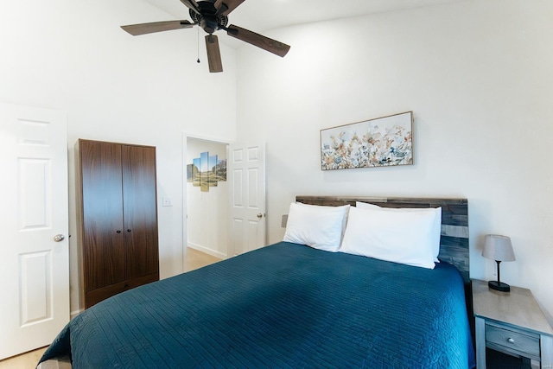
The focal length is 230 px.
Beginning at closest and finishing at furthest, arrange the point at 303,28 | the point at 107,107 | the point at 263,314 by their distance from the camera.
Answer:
the point at 263,314, the point at 107,107, the point at 303,28

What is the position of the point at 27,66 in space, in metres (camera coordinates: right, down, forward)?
(-2.32, -1.10, 2.19)

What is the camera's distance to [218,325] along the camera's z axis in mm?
1097

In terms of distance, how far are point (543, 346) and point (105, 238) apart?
3385 mm

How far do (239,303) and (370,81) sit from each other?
2.56m

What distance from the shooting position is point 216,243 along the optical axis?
4496mm

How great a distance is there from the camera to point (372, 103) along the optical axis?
2604mm

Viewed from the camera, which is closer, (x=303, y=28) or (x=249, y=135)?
(x=303, y=28)

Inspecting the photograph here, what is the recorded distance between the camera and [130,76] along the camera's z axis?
112 inches

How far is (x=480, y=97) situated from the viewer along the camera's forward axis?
202cm

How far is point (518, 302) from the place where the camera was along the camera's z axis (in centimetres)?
166

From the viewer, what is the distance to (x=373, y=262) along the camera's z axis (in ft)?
6.41

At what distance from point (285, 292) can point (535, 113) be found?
231cm

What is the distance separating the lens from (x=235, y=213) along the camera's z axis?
380cm

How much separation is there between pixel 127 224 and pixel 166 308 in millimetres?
1594

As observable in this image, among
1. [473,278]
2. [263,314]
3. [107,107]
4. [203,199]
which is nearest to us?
[263,314]

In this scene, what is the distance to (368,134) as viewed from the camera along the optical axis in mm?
2594

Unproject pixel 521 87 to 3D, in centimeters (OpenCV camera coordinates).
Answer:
(194, -77, 186)

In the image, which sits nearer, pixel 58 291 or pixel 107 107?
pixel 58 291

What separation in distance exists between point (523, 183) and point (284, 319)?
7.02ft

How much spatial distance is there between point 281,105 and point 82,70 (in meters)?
2.32

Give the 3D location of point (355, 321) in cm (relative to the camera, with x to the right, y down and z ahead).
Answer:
(38, 66, 113)

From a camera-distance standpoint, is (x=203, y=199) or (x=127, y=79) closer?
(x=127, y=79)
